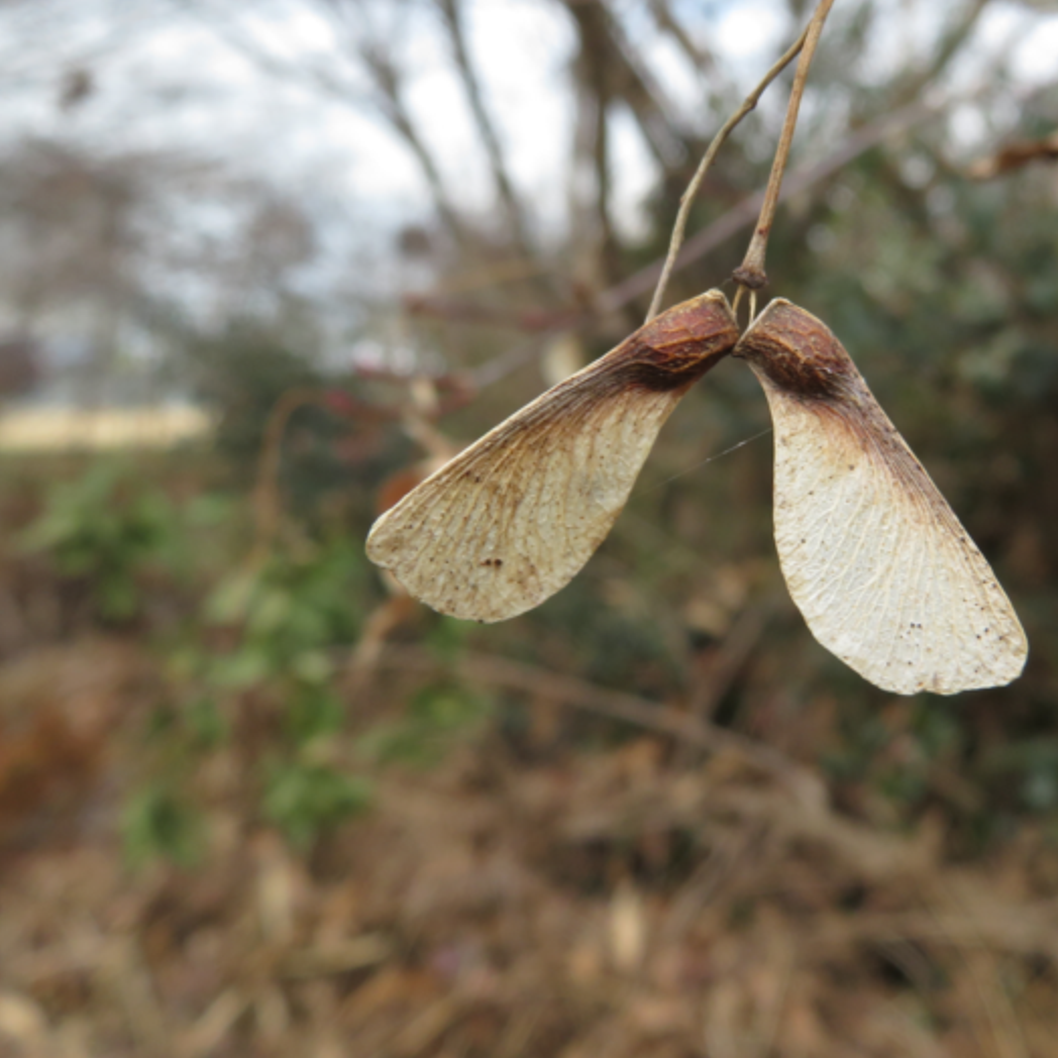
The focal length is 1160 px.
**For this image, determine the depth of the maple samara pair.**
Somewhere near 81 millimetres.

